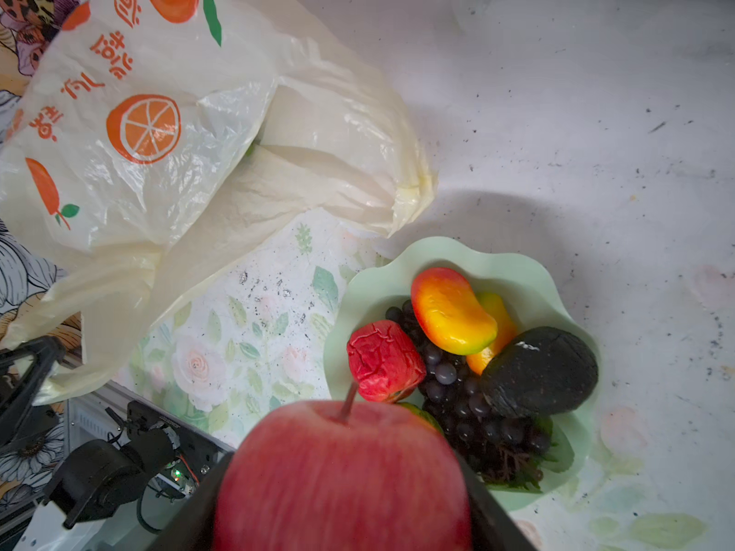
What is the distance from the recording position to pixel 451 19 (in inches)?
12.05

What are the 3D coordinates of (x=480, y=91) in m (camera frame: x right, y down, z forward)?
(0.101, -0.157, 0.303)

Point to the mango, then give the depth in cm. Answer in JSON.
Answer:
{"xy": [451, 314], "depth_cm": 24.6}

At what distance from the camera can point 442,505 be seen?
0.202 feet

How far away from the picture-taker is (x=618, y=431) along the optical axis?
0.290 meters

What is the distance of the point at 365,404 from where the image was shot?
0.282 feet

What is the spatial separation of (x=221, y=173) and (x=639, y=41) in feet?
1.133

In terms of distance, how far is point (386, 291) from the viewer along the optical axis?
308mm

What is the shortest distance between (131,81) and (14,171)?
131 millimetres

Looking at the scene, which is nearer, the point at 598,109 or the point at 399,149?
the point at 399,149

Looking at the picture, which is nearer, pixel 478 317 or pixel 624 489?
pixel 478 317

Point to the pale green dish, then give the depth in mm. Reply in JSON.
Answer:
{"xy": [528, 285], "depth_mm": 260}

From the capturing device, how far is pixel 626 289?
0.924 ft

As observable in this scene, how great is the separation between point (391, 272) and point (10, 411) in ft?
1.002

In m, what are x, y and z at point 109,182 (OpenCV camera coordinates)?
(-0.219, -0.073, 0.245)

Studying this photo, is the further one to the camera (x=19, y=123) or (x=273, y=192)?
(x=273, y=192)

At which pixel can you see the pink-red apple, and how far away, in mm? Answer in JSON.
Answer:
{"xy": [342, 476], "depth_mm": 59}

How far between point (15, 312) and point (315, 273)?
0.566 meters

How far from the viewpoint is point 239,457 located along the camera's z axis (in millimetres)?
66

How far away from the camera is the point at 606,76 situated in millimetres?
276
